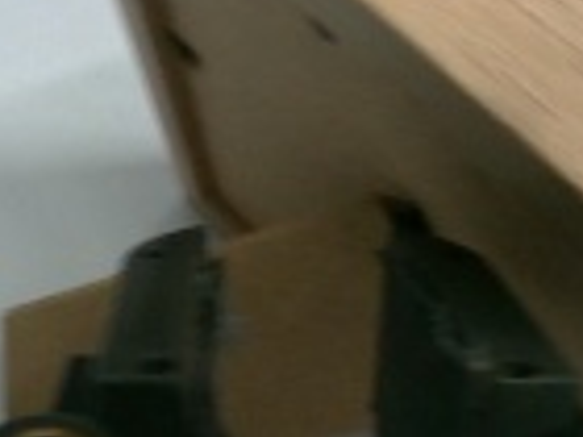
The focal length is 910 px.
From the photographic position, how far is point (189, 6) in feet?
0.428

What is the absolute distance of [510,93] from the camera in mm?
73

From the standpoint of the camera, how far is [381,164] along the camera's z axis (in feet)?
0.364

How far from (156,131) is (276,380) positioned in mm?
107

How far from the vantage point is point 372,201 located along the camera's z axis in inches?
4.73

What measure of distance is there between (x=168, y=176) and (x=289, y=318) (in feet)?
0.306

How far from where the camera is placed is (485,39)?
7.5 cm

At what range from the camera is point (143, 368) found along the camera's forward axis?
76 mm

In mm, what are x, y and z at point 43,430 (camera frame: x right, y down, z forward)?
(-20, 17, 69)

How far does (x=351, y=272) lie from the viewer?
0.121 metres

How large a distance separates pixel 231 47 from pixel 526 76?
6.2 centimetres

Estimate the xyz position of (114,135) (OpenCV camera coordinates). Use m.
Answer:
(-0.043, -0.020, 0.217)

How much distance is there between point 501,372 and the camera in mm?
76

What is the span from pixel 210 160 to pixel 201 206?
19mm

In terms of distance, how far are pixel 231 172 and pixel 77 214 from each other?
0.131 feet

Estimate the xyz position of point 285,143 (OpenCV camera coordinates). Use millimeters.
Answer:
(-1, -12, 143)

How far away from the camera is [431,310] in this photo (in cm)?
8.7
